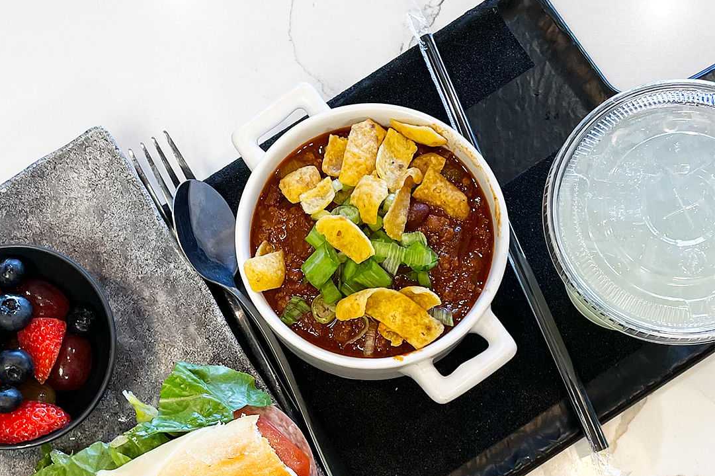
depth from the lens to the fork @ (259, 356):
20.6 inches
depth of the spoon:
20.0 inches
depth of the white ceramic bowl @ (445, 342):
18.0 inches
